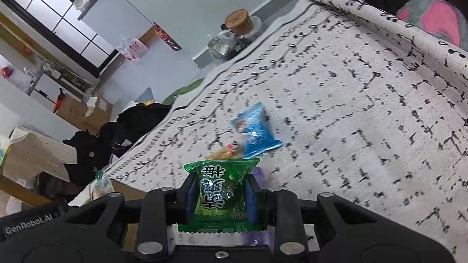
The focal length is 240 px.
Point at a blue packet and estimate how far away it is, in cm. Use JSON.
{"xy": [250, 122], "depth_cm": 28.1}
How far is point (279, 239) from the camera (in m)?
0.061
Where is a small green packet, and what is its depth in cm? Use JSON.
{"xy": [221, 204], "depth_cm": 12.2}
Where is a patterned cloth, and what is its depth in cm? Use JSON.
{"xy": [369, 100], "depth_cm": 21.8}
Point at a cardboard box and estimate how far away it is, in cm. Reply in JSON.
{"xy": [72, 110], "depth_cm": 173.4}
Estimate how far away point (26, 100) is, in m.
1.354
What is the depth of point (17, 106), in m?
1.249
